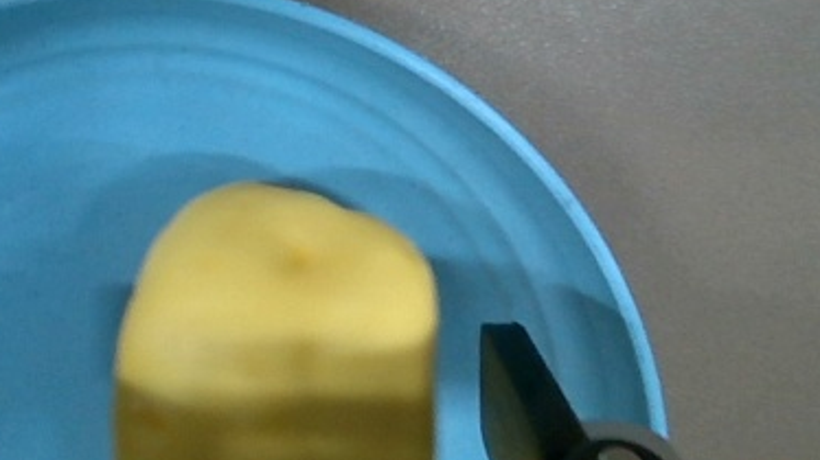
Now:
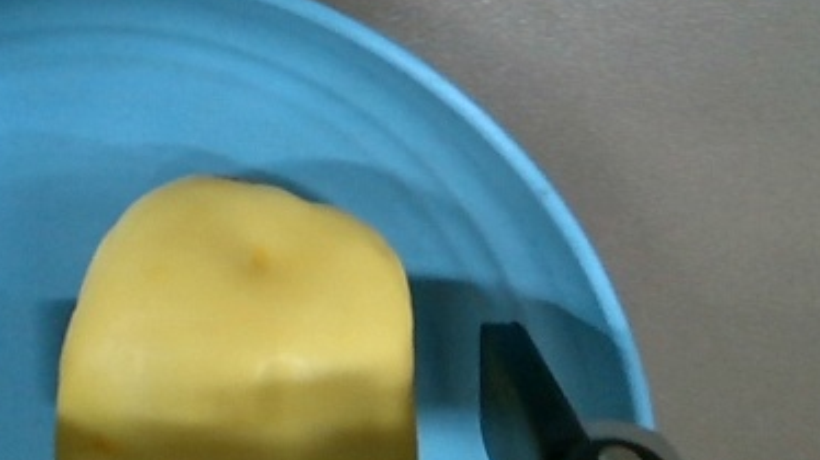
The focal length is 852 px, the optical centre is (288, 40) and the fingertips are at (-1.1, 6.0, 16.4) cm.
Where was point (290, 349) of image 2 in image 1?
[321, 338]
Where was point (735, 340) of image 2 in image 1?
[739, 341]
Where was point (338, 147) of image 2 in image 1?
[376, 158]
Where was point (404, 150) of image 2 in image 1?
[437, 161]
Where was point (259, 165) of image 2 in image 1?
[302, 173]
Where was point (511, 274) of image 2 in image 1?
[533, 274]
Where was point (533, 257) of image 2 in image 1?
[554, 259]
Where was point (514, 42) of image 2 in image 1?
[538, 64]
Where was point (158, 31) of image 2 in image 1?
[214, 51]
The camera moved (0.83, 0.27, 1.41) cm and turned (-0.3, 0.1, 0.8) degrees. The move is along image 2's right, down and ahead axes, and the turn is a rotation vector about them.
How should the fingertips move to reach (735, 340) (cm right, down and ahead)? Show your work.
In image 1: (739, 341)
Lens distortion: small
With the camera's turn undone = (739, 341) rotated by (0.3, -0.1, -0.8) degrees = (740, 329)
Disparity in y = 329 − 340 = -11 px
Pixels from centre = 329 − 40 = 289 px
Depth = (focal length × move down − pixels from centre × move ahead) ÷ disparity = (852 × 0.27 − 289 × 1.41) ÷ (-11) = (230.04 − 407.49) ÷ (-11) = -177.45 ÷ (-11) = 16.1 cm
Right of the camera ≈ 8.6 cm
Down from the camera ≈ 5.7 cm
From the fingertips = (right, down, depth) − fingertips = (8.6, 5.7, 16.1) − (-1.1, 6.0, 16.4) = (9.7, -0.3, -0.3) cm
Between the fingers? no
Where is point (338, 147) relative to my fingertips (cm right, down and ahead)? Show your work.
In image 1: (376, 158)
Lens distortion: small
With the camera's turn undone = (376, 158) rotated by (0.3, -0.1, -0.8) degrees = (376, 152)
Disparity in x = 376 − 338 = 38 px
Pixels from centre = 376 − 288 = 88 px
Depth = (focal length × move right − pixels from centre × move ahead) ÷ disparity = (852 × 0.83 − 88 × 1.41) ÷ 38 = (707.16 − 124.08) ÷ 38 = 583.08 ÷ 38 = 15.3 cm
Right of the camera = (x − centre x) × depth ÷ focal length = (338 − 288) × 15.3 ÷ 852 = 0.9 cm
Down from the camera = (y − centre y) × depth ÷ focal length = (147 − 40) × 15.3 ÷ 852 = 1.9 cm
From the fingertips = (right, down, depth) − fingertips = (0.9, 1.9, 15.3) − (-1.1, 6.0, 16.4) = (2.0, -4.1, -1.1) cm
Between the fingers? no
